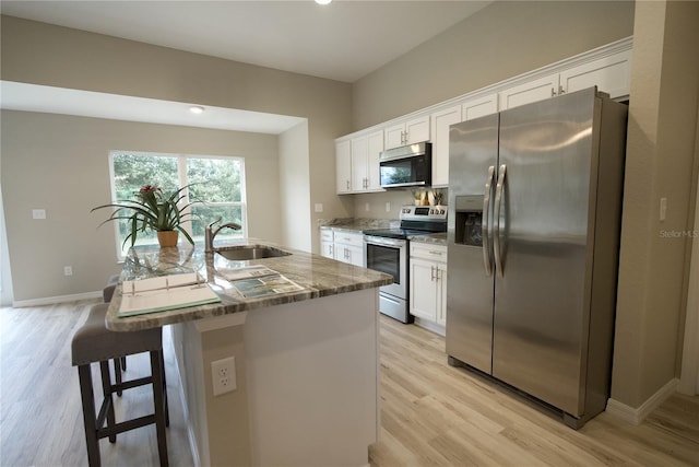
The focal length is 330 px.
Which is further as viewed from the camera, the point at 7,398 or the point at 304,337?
the point at 7,398

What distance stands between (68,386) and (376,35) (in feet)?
12.9

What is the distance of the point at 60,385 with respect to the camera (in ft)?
7.43

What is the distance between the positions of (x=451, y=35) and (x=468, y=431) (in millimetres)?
3419

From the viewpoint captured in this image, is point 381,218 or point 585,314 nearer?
point 585,314

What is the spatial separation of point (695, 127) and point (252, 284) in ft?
8.50

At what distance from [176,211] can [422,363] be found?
83.1 inches

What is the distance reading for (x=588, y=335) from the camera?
1.72 m

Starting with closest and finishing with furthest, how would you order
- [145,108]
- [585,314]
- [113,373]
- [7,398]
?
1. [585,314]
2. [7,398]
3. [113,373]
4. [145,108]

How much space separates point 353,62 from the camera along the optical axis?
4.09 metres

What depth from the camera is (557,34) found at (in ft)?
8.33

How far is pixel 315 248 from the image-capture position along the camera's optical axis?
4625mm

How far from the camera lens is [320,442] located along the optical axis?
4.56 feet

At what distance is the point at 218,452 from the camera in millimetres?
1134

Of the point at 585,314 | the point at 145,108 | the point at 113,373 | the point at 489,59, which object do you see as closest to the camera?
the point at 585,314

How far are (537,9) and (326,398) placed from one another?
3.18m

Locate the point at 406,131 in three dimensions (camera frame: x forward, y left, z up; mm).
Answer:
(3484, -599, 1061)

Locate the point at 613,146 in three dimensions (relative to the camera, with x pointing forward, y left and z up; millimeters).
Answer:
(1725, -1364, 452)

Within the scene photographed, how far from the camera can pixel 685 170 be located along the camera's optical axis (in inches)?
74.8

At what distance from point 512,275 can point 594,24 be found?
1893 mm

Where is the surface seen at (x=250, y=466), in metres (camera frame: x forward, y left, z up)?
(1.20, 0.36, -0.84)

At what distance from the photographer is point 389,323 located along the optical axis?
131 inches

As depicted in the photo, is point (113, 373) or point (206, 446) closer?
point (206, 446)
